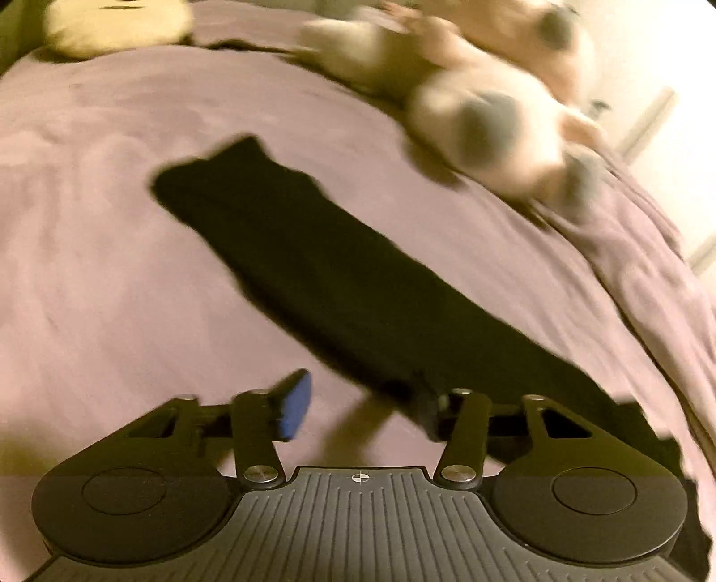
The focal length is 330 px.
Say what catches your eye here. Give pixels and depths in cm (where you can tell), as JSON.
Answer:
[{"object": "garment", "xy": [322, 278], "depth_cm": 19.8}, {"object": "yellow plush", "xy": [117, 22]}]

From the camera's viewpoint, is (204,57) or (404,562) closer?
(404,562)

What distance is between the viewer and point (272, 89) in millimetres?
355

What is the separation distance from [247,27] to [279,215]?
1.670 feet

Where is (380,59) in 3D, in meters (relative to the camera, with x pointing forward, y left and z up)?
(0.452, -0.037, 0.388)

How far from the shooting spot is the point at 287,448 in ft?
0.432

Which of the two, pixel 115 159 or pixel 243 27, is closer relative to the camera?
pixel 115 159

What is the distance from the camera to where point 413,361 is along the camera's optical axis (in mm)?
187

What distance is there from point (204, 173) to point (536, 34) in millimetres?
486

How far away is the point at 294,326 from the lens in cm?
17.2

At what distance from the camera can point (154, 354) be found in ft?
0.424

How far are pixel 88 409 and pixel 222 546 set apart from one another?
4.32 inches

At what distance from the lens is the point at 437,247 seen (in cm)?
28.5

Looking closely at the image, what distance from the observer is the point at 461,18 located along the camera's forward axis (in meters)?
0.348

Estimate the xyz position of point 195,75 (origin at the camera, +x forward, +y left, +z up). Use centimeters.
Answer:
(30.2, 19.3, 26.2)

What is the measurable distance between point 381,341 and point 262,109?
0.915ft

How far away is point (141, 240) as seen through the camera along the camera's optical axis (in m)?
0.160
